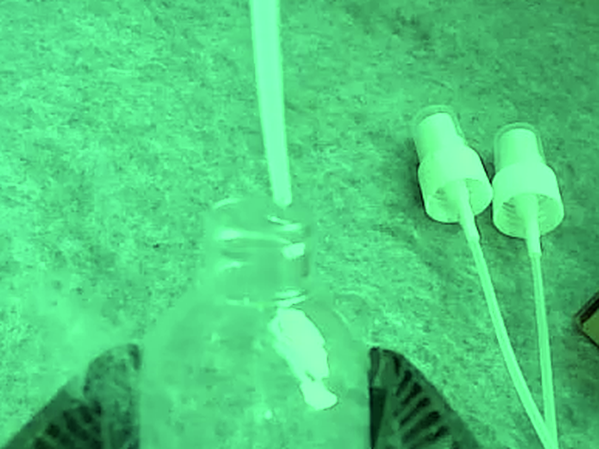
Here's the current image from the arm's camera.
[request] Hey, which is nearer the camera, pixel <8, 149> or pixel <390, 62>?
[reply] pixel <8, 149>
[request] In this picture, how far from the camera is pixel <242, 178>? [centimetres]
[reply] 24.4 centimetres
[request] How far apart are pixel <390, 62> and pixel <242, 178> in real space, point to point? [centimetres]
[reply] 9.6 centimetres
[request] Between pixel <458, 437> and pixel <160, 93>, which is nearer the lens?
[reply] pixel <458, 437>
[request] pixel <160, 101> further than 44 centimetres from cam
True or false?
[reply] false
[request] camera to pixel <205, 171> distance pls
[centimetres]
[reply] 24.3 centimetres
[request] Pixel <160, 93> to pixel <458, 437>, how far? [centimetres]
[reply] 19.6 centimetres
